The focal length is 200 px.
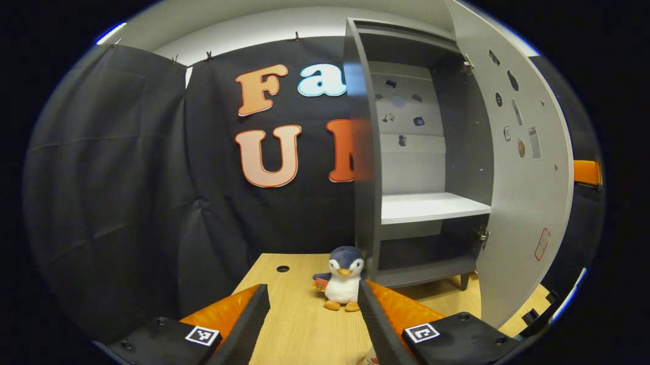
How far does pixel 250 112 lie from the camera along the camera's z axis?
2.919ft

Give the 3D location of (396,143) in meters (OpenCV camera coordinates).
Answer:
(0.266, -0.168, 0.691)

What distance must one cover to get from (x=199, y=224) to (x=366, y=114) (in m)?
0.938

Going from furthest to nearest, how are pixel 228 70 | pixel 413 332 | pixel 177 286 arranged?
pixel 228 70 → pixel 177 286 → pixel 413 332

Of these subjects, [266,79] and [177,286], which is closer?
[177,286]

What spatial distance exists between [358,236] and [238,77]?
109.0 cm

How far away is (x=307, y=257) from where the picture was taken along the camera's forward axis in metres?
0.882

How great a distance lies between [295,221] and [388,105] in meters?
0.730

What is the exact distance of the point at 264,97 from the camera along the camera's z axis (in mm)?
883

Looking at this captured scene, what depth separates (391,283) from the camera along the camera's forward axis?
0.440 metres

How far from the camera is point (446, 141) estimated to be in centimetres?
65.5

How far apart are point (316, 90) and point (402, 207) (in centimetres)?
74.1

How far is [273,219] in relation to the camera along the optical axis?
940mm

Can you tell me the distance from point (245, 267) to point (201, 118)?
1019 millimetres

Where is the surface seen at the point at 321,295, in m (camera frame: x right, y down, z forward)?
(-0.006, 0.443, 0.575)

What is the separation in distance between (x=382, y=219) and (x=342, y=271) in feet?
0.689

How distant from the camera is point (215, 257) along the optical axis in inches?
33.90

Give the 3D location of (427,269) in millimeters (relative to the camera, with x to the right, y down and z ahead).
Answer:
(313, 285, 473)

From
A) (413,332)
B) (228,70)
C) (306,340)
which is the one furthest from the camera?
(228,70)

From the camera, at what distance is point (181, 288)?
0.606 meters

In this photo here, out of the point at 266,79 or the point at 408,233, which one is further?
the point at 266,79

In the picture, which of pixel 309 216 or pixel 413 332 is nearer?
pixel 413 332

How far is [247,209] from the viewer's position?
94.6cm
